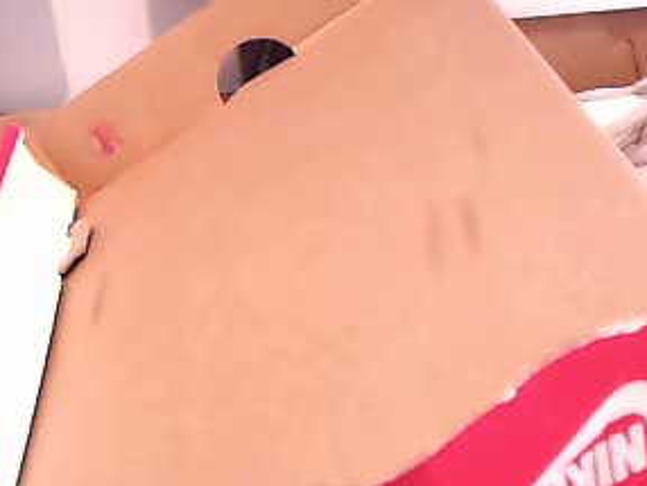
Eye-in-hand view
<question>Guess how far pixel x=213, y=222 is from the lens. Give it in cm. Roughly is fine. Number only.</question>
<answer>37</answer>
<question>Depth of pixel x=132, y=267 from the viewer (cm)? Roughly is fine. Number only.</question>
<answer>38</answer>
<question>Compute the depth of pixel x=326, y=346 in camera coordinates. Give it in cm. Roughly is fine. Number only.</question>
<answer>26</answer>
